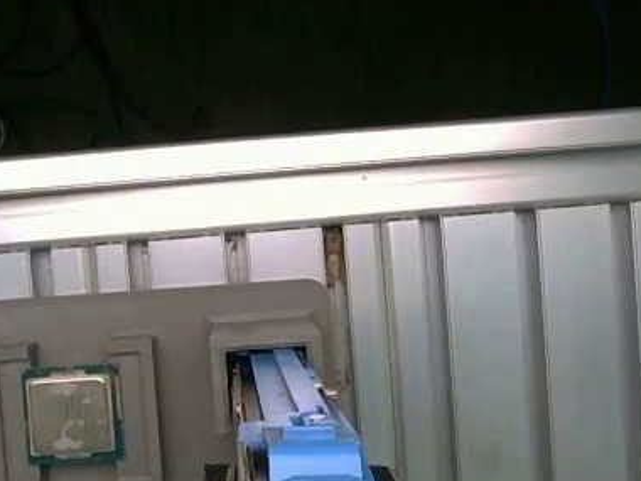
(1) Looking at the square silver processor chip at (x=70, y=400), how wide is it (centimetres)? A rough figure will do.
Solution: ~3 cm
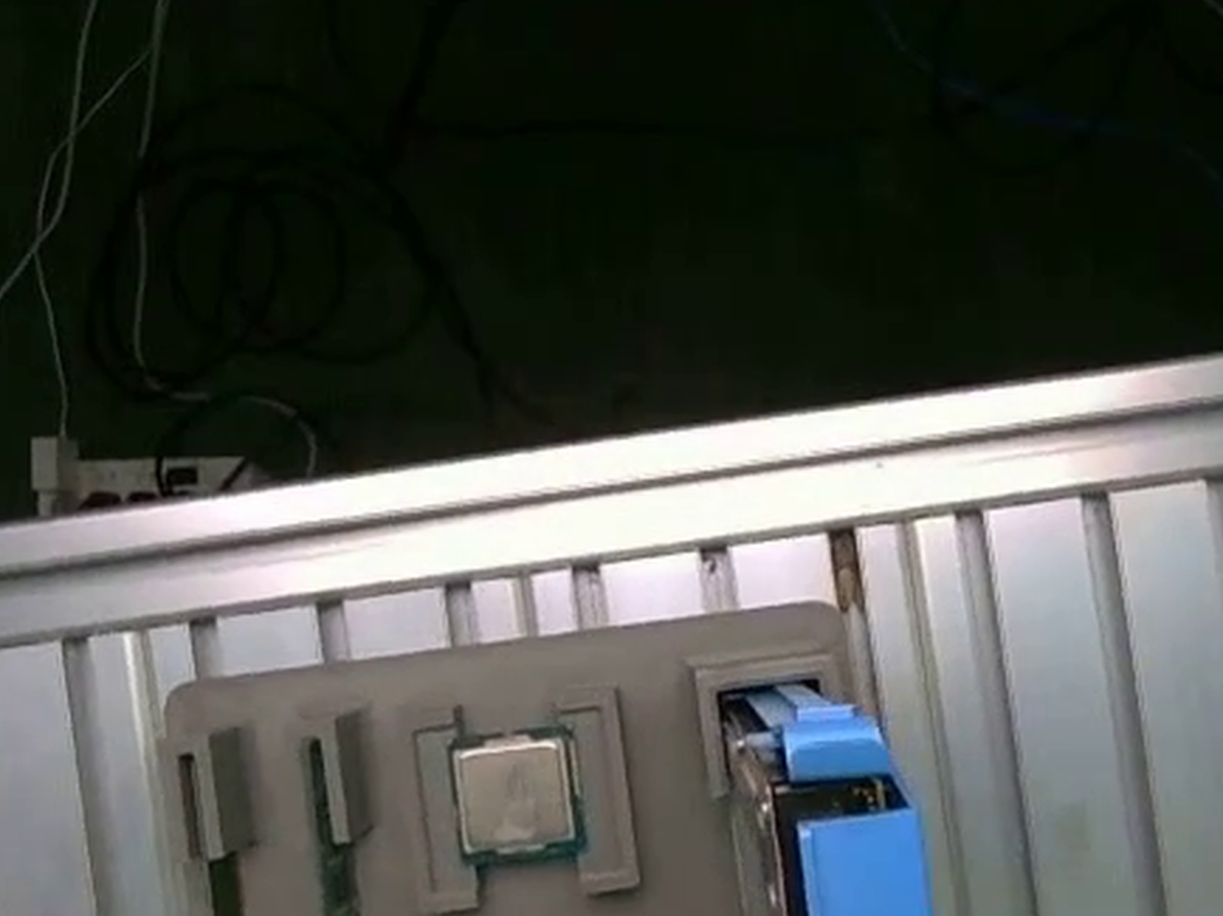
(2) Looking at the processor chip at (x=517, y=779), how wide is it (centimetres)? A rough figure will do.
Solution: ~3 cm
